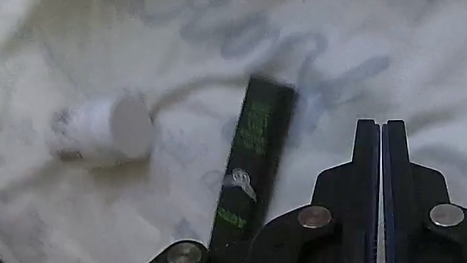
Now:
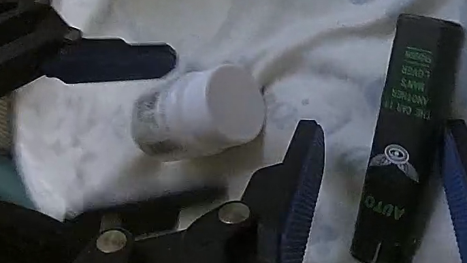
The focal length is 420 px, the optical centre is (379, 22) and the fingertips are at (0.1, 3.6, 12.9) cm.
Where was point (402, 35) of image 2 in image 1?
[251, 91]
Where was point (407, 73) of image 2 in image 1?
[252, 119]
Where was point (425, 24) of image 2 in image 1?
[267, 86]
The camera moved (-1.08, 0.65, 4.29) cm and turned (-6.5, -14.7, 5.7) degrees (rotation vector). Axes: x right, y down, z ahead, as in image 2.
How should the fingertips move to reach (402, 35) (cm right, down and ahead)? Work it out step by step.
Same point in image 1: (251, 91)
Lens distortion: too large to triangulate
Depth ≈ 11.3 cm
Right of the camera = (x - centre x) × depth / focal length = (402 - 379) × 11.3 / 420 = 0.6 cm
Down from the camera = (y - centre y) × depth / focal length = (35 - 22) × 11.3 / 420 = 0.3 cm
From the fingertips = (right, down, depth) - fingertips = (0.6, 0.3, 11.3) - (0.1, 3.6, 12.9) = (0.5, -3.3, -1.6) cm
If I closed now, would that point be between the fingertips? no
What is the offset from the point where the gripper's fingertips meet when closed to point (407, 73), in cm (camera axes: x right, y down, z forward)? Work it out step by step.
Same point in image 1: (252, 119)
Lens distortion: too large to triangulate
Depth ≈ 11.0 cm
Right of the camera = (x - centre x) × depth / focal length = (407 - 379) × 11.0 / 420 = 0.7 cm
Down from the camera = (y - centre y) × depth / focal length = (73 - 22) × 11.0 / 420 = 1.3 cm
From the fingertips = (right, down, depth) - fingertips = (0.7, 1.3, 11.0) - (0.1, 3.6, 12.9) = (0.6, -2.3, -1.9) cm
If I closed now, would that point be between the fingertips? no
